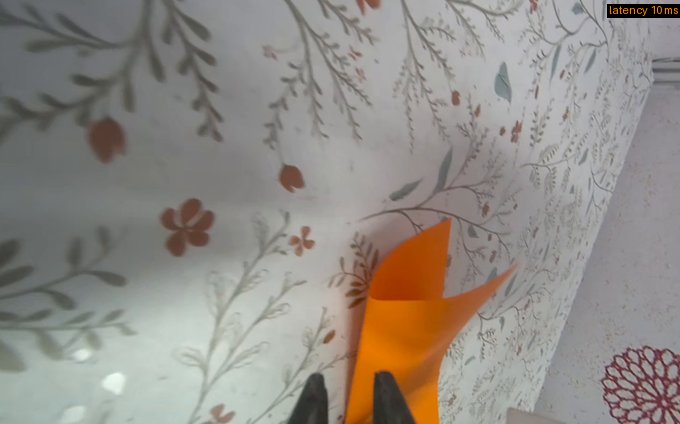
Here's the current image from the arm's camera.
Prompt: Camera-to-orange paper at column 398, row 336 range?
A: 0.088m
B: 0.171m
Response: B

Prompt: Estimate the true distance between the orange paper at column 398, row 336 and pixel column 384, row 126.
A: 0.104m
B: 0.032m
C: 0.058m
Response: A

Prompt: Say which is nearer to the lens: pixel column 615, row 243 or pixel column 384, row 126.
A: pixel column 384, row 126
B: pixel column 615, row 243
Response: A

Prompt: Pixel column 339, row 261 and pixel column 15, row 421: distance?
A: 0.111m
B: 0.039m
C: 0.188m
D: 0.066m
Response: A

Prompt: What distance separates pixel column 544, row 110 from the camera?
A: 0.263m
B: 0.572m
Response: A

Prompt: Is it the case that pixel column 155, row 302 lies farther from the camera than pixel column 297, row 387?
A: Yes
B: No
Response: B

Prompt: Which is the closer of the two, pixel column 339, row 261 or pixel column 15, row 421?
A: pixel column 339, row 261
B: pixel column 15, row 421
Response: B

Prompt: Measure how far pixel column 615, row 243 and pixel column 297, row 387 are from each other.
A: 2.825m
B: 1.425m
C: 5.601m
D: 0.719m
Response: D

